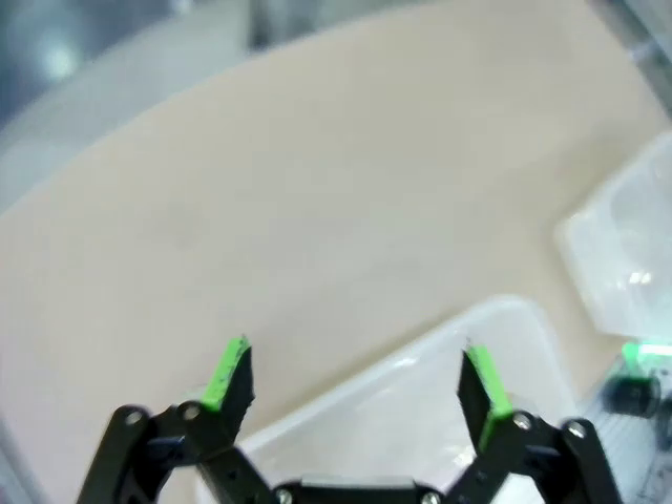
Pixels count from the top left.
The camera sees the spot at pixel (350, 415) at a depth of 375mm.
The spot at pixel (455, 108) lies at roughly 458mm from the camera.
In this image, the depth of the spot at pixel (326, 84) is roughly 438mm.
